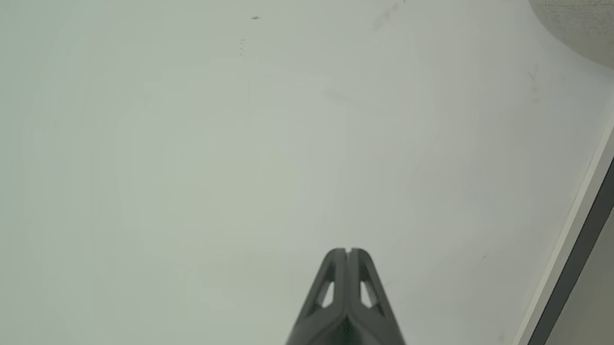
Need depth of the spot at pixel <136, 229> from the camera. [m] 0.624
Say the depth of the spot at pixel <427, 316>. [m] 0.658
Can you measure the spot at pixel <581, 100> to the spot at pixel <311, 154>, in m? 0.413
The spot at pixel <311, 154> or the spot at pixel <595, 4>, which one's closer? spot at pixel <595, 4>
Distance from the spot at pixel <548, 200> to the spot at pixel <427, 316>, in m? 0.307
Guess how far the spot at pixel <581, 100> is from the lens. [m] 0.515
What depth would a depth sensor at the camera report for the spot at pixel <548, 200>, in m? 0.567
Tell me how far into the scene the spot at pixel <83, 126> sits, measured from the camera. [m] 0.569
